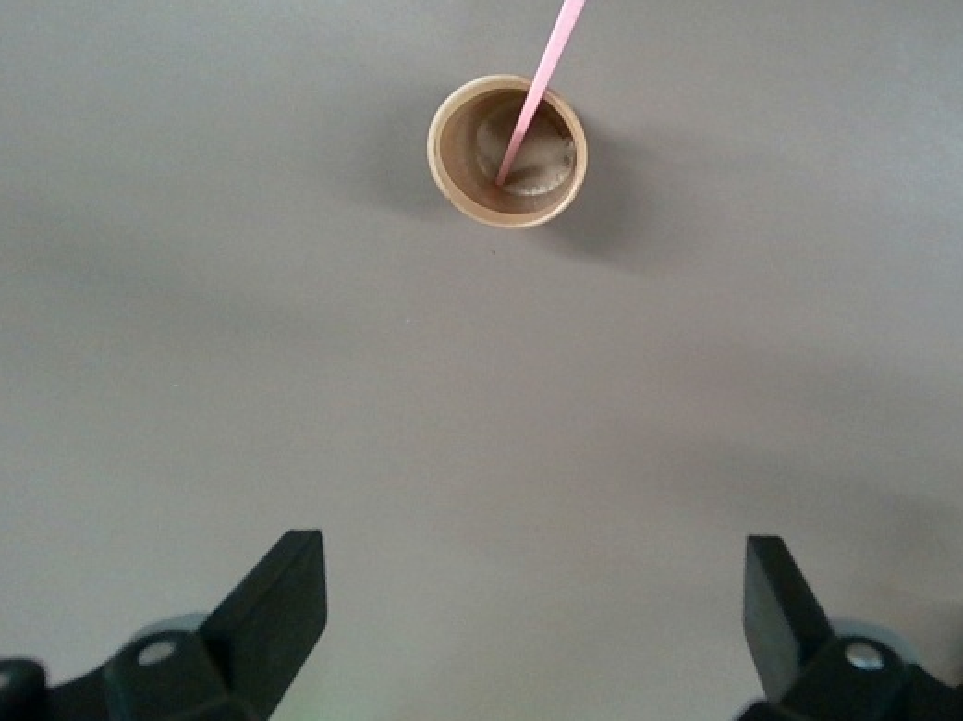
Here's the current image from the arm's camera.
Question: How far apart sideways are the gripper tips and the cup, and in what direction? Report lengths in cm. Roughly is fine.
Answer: To line the gripper up with the cup, it needs to move 6 centimeters left.

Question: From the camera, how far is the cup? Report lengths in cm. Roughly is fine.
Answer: The cup has a depth from the camera of 48 centimeters.

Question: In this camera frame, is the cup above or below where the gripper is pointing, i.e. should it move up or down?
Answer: In the gripper's camera frame, the direction toward the cup is up.

